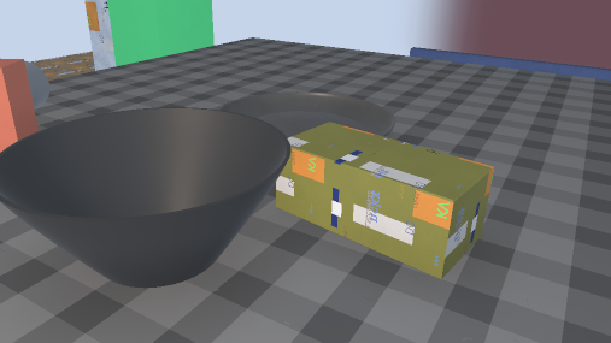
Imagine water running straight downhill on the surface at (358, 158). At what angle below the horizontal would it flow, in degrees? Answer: 0
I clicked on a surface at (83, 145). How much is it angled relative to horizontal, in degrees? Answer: 60
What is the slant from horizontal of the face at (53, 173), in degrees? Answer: 58
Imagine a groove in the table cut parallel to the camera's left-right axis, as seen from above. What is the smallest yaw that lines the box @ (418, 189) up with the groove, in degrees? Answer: 39
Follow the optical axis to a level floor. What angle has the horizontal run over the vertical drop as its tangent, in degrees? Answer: 65
